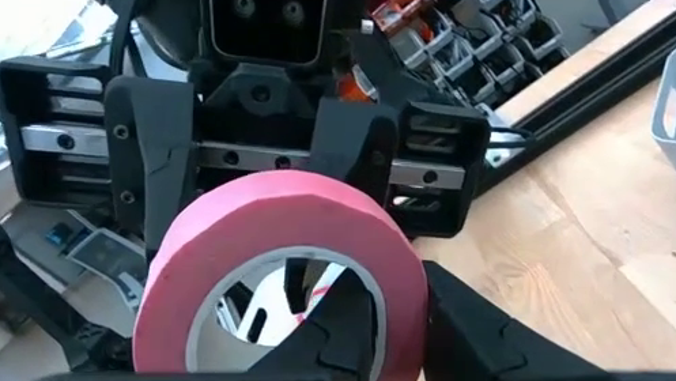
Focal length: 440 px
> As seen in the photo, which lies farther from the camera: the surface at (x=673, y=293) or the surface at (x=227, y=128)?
The surface at (x=673, y=293)
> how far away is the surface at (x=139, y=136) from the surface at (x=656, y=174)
43.7 centimeters
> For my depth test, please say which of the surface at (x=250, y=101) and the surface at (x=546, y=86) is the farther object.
The surface at (x=546, y=86)
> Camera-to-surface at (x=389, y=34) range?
212.7 centimeters
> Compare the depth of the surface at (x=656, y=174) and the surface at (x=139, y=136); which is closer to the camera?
The surface at (x=139, y=136)
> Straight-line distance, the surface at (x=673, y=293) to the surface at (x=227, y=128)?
33.1 centimeters
